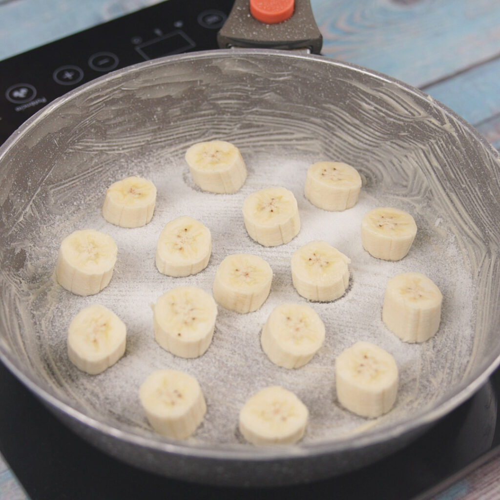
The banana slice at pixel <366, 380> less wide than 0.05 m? Yes.
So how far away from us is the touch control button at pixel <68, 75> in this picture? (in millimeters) Roughly 576 mm.
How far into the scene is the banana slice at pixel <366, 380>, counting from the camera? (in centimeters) Roughly 47.2 cm.
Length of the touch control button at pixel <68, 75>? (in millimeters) Roughly 17 mm.
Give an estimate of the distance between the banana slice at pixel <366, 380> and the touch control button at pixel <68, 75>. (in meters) Roughly 0.237 m.
